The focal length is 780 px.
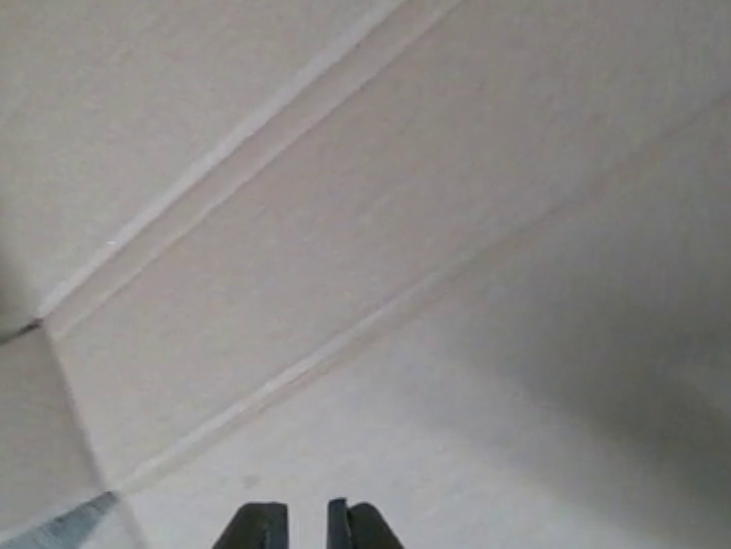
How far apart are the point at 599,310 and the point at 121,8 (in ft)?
0.394

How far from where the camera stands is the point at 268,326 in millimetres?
156

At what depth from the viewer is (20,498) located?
173 millimetres

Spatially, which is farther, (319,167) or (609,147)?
(319,167)

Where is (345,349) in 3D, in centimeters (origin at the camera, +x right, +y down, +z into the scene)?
(-0.4, 1.4, 14.8)

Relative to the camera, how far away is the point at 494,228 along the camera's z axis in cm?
13.4

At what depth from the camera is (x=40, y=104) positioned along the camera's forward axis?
182 millimetres

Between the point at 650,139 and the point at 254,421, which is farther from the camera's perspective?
the point at 254,421

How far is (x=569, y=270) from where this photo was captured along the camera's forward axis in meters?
0.129

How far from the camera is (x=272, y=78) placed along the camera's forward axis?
0.152 m

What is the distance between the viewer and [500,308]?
13.5 centimetres

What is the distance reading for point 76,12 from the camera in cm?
17.5

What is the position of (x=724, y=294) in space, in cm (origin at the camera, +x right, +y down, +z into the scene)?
(5.3, 0.3, 11.9)

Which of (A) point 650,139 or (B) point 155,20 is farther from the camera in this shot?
(B) point 155,20

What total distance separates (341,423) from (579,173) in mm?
63

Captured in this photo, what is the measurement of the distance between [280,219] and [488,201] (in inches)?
1.66

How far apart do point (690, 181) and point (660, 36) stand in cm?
2.2

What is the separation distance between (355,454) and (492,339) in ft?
0.116

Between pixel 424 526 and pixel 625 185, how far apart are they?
6.9 centimetres

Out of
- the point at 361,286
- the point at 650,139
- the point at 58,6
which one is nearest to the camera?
the point at 650,139

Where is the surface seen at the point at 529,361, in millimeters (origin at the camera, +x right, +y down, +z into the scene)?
(27, 15, 133)

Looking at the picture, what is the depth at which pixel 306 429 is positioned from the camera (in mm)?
153

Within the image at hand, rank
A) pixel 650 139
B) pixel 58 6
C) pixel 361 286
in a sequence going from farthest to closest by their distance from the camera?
pixel 58 6, pixel 361 286, pixel 650 139
